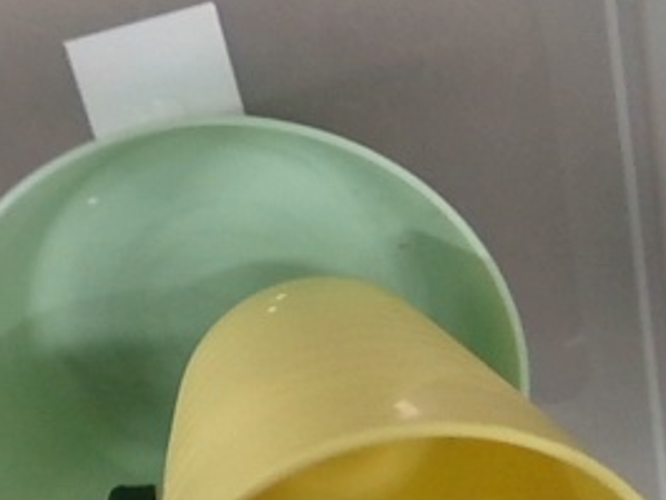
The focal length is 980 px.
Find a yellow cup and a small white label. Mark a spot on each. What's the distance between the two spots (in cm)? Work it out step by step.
Yellow cup: pixel (375, 481), depth ≈ 20.4 cm
Small white label: pixel (162, 66), depth ≈ 22.0 cm
Gap across the image ≈ 10.0 cm
Depth gap = 22.0 − 20.4 = 1.6 cm
Total distance = √(gap across the image² + depth gap²) = √(10.0² + 1.6²) = 10.1 cm
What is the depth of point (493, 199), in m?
0.229
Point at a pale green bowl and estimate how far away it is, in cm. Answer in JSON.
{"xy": [84, 290], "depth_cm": 23.1}
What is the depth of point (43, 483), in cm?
21.6
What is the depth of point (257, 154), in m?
0.221
